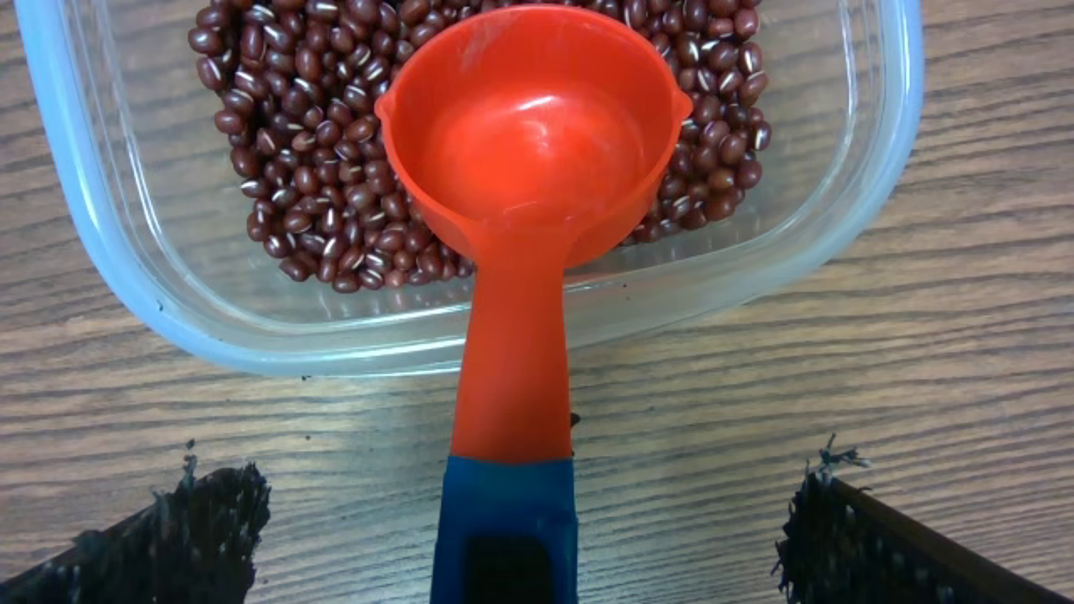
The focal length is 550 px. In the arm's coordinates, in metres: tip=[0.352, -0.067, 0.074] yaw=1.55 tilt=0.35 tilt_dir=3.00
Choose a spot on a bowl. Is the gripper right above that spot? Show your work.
Bowl: at (103, 84)
Where the gripper would land: (531, 499)
Gap right in the picture ≈ -0.081 m
Gap up in the picture ≈ 0.073 m
Picture right, in the arm's axes = (cos(yaw), sin(yaw)) = (cos(1.55), sin(1.55)) = (0.021, 1.000)
Picture up, in the arm's axes = (-sin(yaw), cos(yaw)) = (-1.000, 0.021)
Move = gap right × picture right + gap up × picture up = -0.081 × (0.021, 1.000) + 0.073 × (-1.000, 0.021) = (-0.075, -0.079) m
Target = tip + move = (0.352, -0.067) + (-0.075, -0.079) = (0.277, -0.146) m
Length of the move = √((-0.075)² + (-0.079)²) = 0.109 m
Lined up (within 0.02 m)? 0.109 ≥ 0.02, so no
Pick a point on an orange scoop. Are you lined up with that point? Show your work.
Orange scoop: at (534, 106)
Where the gripper would land: (531, 499)
Gap right in the picture ≈ 0.001 m
Gap up in the picture ≈ 0.078 m
Picture right, in the arm's axes = (cos(yaw), sin(yaw)) = (cos(1.55), sin(1.55)) = (0.021, 1.000)
Picture up, in the arm's axes = (-sin(yaw), cos(yaw)) = (-1.000, 0.021)
Move = gap right × picture right + gap up × picture up = 0.001 × (0.021, 1.000) + 0.078 × (-1.000, 0.021) = (-0.078, 0.003) m
Target = tip + move = (0.352, -0.067) + (-0.078, 0.003) = (0.274, -0.064) m
Length of the move = √((-0.078)² + 0.003²) = 0.078 m
Lined up (within 0.02 m)? 0.078 ≥ 0.02, so no
